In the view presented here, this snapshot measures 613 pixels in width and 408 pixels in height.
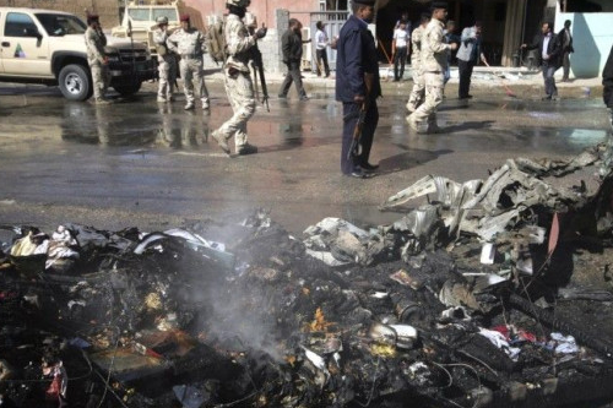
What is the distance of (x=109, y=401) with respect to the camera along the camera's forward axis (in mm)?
2609

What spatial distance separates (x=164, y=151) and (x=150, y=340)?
5.87m

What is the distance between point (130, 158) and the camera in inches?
319

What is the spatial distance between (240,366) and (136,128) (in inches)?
333

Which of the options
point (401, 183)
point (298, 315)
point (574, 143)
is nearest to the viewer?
point (298, 315)

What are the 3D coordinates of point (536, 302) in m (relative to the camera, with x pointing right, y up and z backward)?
(1.63, -0.69, -3.84)

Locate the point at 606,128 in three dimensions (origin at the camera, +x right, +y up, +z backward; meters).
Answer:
(5.62, 1.42, -10.31)

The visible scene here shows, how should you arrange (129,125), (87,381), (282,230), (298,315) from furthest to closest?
(129,125)
(282,230)
(298,315)
(87,381)

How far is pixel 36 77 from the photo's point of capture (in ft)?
45.3

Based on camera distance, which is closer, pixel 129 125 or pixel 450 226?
pixel 450 226

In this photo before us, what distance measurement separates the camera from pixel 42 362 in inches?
107

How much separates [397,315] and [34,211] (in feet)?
13.6

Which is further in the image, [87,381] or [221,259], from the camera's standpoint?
[221,259]

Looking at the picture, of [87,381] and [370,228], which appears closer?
[87,381]

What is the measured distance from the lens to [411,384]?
2.83m

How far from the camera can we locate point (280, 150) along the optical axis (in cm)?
855

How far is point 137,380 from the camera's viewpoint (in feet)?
8.80

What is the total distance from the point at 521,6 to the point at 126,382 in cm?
2186

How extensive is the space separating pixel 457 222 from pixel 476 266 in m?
0.47

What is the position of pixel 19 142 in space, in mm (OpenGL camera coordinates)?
(-4702, 995, -9228)

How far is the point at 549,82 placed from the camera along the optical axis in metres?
13.8

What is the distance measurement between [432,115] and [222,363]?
7.60 metres

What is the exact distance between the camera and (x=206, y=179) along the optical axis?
6924 millimetres
